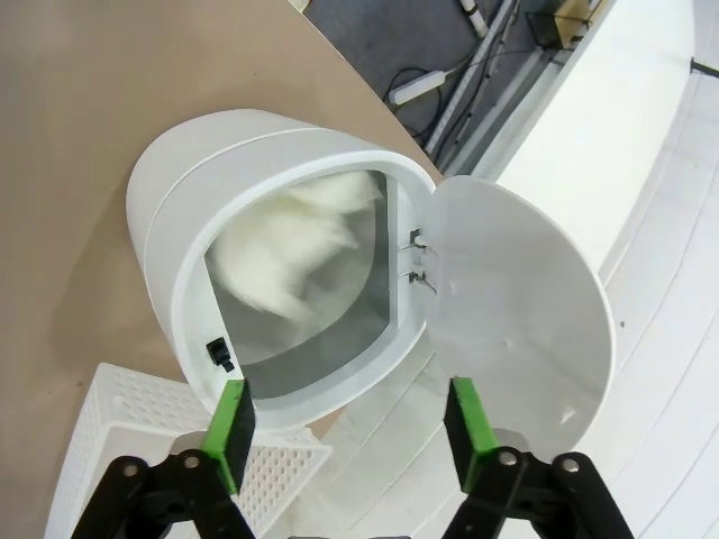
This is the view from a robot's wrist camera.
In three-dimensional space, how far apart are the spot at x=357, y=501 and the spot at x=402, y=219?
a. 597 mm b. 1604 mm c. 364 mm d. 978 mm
b

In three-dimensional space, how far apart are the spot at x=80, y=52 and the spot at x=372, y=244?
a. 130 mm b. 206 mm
b

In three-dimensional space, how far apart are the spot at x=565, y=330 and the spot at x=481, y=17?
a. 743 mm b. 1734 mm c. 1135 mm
b

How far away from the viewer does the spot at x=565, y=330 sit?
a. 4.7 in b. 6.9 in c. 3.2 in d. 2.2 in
a

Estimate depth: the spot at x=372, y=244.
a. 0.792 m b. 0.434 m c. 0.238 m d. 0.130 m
c

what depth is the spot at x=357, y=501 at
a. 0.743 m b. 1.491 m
b

